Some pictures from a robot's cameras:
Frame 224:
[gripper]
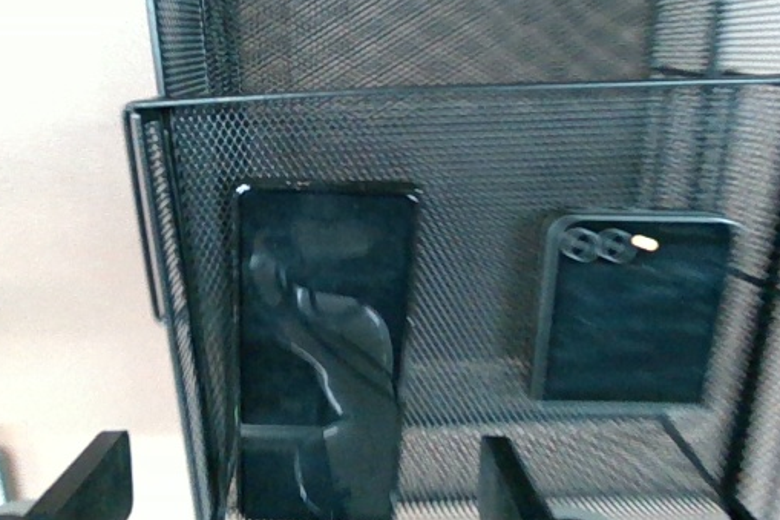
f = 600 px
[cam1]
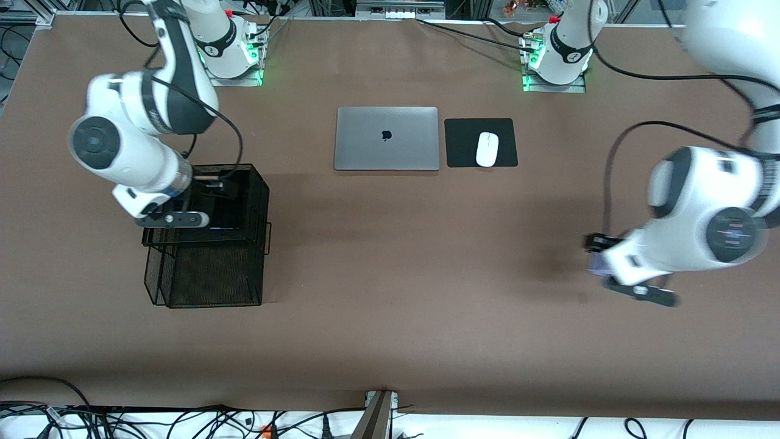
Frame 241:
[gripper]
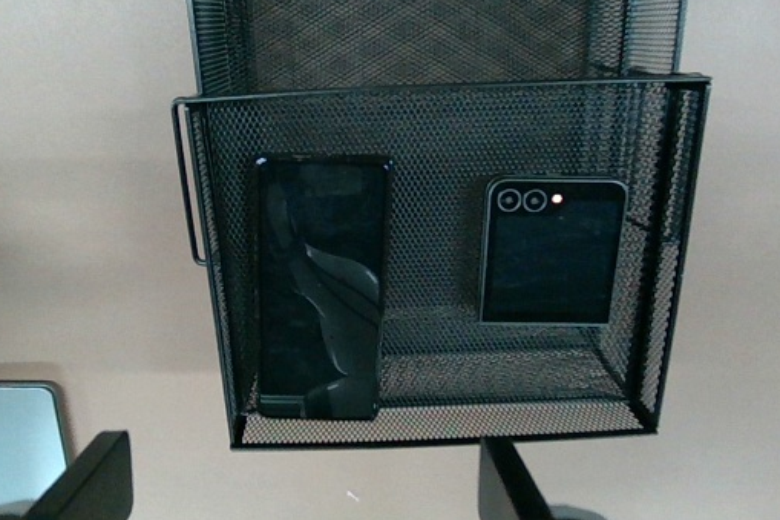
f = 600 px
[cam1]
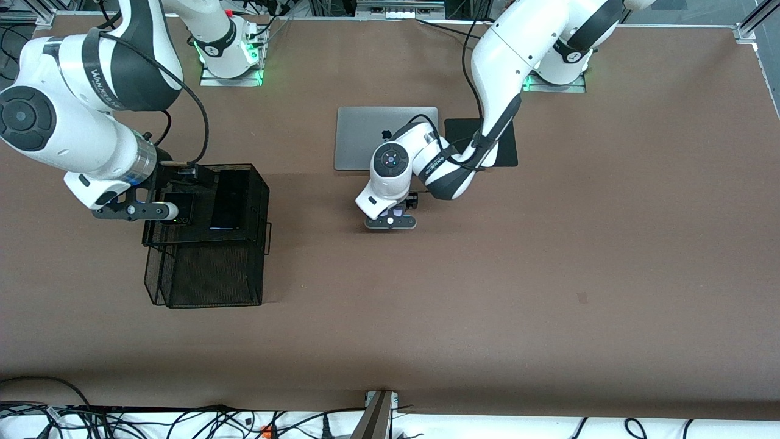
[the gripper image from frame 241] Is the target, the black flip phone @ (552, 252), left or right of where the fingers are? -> right
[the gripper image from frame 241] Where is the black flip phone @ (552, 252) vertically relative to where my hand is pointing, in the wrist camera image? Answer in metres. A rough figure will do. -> up: 0.03 meters
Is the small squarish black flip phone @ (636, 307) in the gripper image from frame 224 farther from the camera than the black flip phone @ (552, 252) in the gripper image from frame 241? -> no
